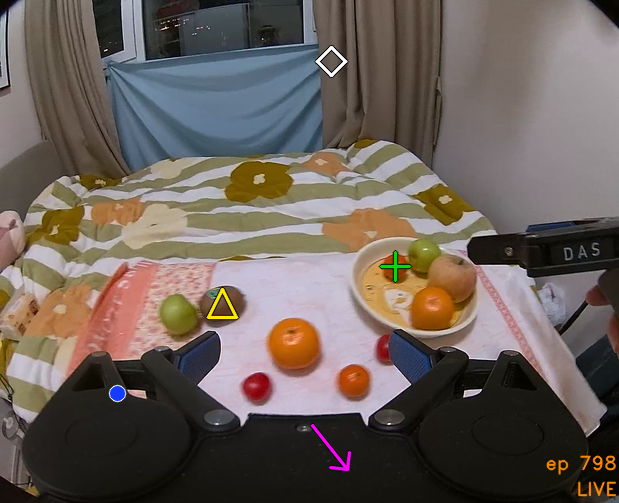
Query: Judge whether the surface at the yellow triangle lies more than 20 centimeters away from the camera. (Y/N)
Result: Y
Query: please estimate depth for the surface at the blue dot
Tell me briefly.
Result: Around 6.2 centimeters.
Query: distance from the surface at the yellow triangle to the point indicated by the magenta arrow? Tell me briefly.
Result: They're about 33.5 centimeters apart.
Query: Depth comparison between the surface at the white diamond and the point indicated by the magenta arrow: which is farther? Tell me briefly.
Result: The surface at the white diamond is the more distant one.
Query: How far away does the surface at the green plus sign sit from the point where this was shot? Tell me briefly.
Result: The depth is 41.0 centimeters.
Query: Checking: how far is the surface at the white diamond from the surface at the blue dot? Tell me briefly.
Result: About 138.7 centimeters.
